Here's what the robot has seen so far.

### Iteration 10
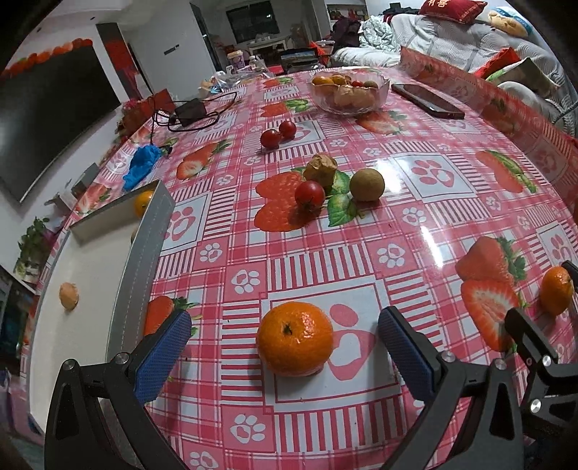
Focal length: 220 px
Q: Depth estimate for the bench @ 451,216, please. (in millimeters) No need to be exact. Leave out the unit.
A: 133
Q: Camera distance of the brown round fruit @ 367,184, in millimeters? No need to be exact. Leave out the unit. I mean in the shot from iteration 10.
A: 147

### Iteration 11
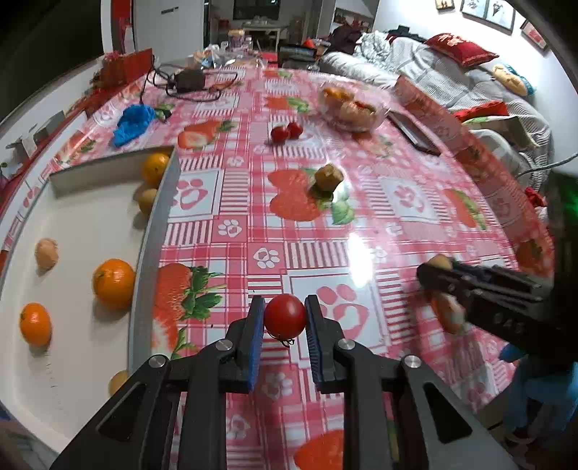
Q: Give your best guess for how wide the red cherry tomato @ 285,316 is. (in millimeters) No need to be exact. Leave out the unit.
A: 22
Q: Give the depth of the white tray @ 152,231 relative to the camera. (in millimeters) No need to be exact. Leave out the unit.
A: 138

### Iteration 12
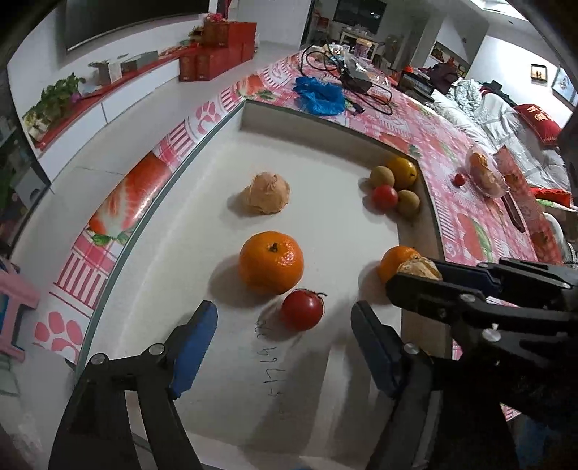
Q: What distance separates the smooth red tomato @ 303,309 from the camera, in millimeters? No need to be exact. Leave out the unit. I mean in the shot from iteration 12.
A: 113
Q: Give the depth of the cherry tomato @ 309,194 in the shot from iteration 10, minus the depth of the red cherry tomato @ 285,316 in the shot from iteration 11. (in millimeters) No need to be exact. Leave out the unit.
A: 51
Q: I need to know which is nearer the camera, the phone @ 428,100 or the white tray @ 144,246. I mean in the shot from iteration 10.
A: white tray
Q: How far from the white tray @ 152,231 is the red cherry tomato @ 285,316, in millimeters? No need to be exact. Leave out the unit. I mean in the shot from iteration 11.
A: 110
